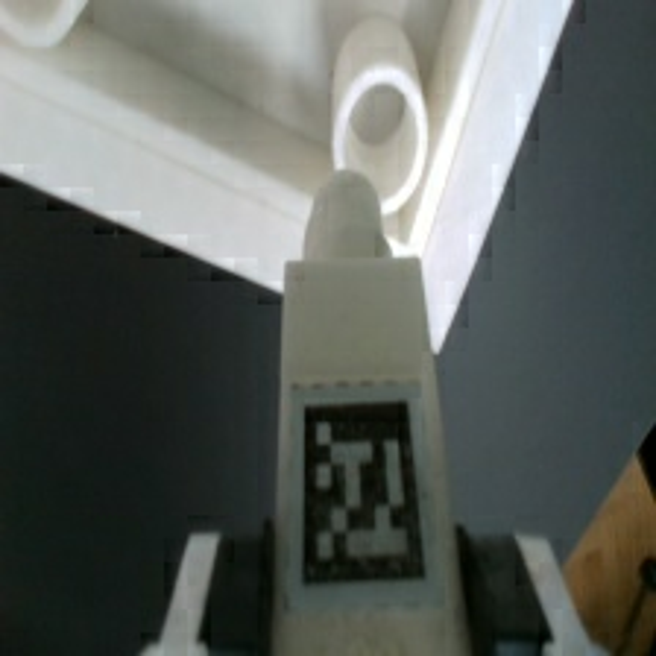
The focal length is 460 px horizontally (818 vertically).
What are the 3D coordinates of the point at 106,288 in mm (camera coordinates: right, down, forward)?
(-103, -9, 212)

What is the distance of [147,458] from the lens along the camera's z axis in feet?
0.834

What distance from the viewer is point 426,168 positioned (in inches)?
6.59

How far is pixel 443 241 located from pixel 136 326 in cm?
14.4

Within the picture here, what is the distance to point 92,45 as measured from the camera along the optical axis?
0.511ft

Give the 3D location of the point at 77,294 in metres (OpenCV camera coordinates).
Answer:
(-0.117, -0.007, 0.213)

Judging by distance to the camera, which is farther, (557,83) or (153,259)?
(153,259)

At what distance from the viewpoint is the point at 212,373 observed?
232 millimetres

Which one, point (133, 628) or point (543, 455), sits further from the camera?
point (133, 628)

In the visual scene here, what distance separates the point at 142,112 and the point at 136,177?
0.047ft

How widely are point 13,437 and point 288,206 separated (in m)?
0.182

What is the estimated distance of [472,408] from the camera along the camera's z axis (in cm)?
24.6

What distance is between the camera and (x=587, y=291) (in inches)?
8.70

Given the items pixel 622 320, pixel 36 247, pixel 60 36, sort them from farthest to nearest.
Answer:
pixel 622 320, pixel 36 247, pixel 60 36

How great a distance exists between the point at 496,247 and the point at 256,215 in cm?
11.0

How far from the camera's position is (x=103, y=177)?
16.3cm

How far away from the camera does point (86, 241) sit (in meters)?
0.203

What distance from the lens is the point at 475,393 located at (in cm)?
24.3

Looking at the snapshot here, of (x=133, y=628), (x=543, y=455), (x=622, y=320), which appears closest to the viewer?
(x=622, y=320)

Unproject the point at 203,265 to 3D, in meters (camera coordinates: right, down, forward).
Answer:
(-0.058, -0.015, 0.209)

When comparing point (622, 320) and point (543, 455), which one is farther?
point (543, 455)

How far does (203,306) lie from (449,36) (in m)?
0.127

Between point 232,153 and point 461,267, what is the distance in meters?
0.089
